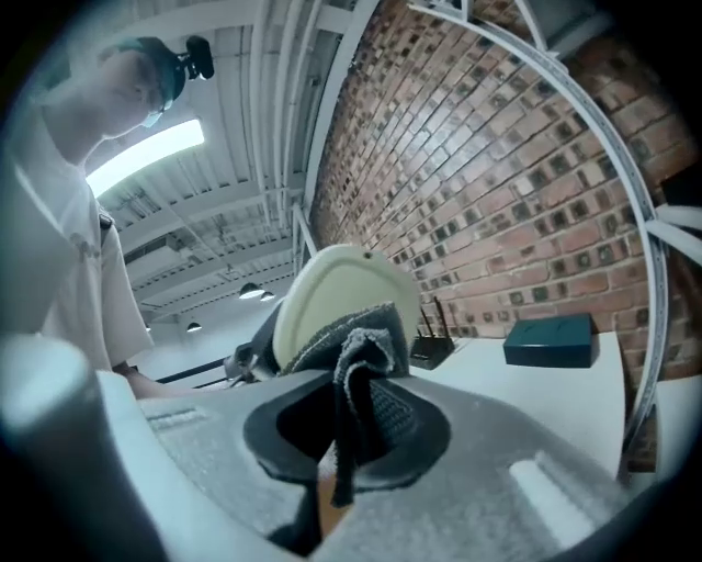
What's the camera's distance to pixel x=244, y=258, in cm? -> roughly 320.7cm
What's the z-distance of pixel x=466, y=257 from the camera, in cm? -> roughly 53.2cm
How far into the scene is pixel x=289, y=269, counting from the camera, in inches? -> roughly 190.2in
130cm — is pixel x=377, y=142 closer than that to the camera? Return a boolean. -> true
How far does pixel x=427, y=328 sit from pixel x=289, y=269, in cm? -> roughly 468.7cm
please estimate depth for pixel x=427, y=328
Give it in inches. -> roughly 32.2in
